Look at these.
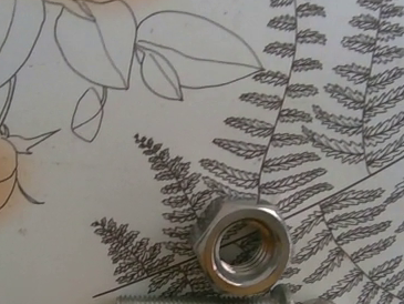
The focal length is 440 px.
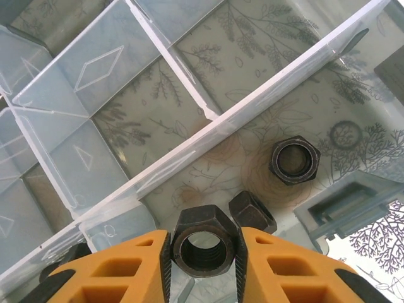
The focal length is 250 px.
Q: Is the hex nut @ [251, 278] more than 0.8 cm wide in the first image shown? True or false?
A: true
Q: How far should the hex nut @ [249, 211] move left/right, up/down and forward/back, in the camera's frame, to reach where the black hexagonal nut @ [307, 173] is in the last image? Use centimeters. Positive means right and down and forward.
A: (3.0, -1.8, 0.3)
